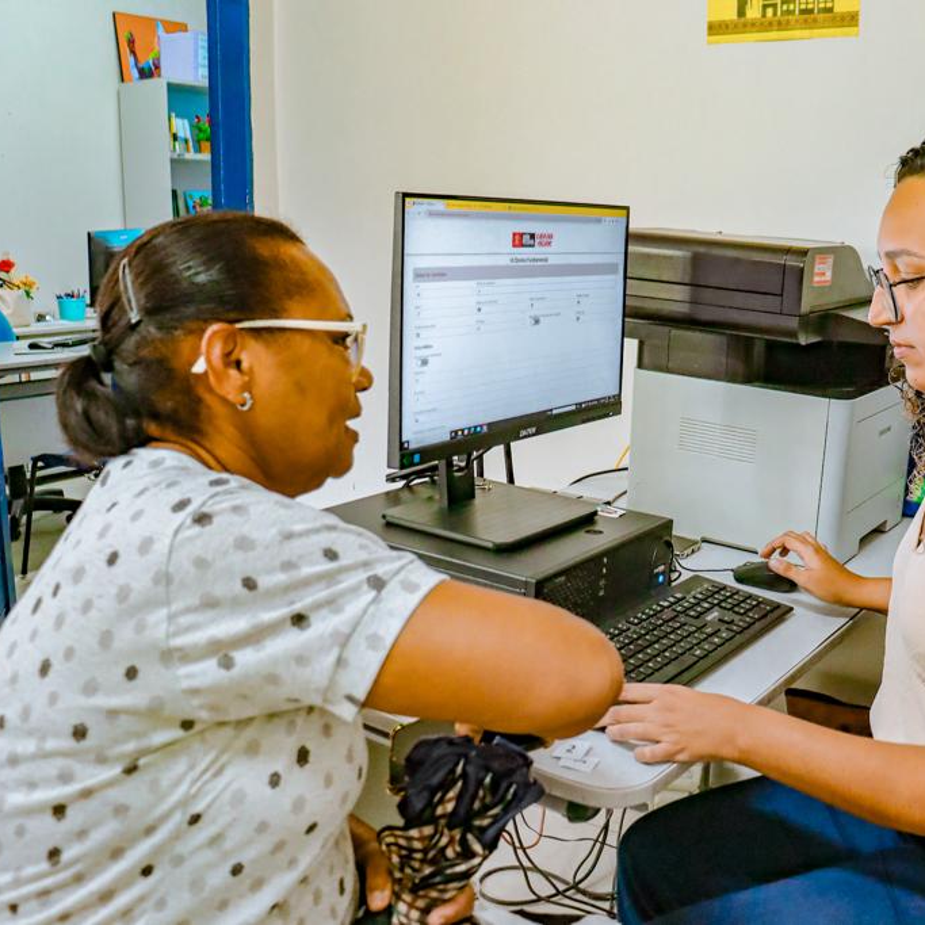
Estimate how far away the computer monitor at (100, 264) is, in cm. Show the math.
Edge pixels: (141, 229), (90, 304)
Physical size ≈ 38.0 cm
Size in the image = √((141 − 90)² + (304 − 229)²) = 91 px
Focal length ≈ 1030 px
Distance from the camera = focal length × physical size ÷ size in the image = 1030 × 38.0 ÷ 91 = 430.1 cm
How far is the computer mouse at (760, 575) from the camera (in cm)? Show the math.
Edge pixels: (732, 572), (797, 587)
Physical size ≈ 10.6 cm
Size in the image = √((797 − 732)² + (587 − 572)²) = 67 px
Distance from the camera = focal length × physical size ÷ size in the image = 1030 × 10.6 ÷ 67 = 163.0 cm
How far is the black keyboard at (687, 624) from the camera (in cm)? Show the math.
Edge pixels: (627, 681), (768, 598)
Physical size ≈ 21.8 cm
Size in the image = √((768 − 627)² + (681 − 598)²) = 164 px
Distance from the camera = focal length × physical size ÷ size in the image = 1030 × 21.8 ÷ 164 = 136.9 cm
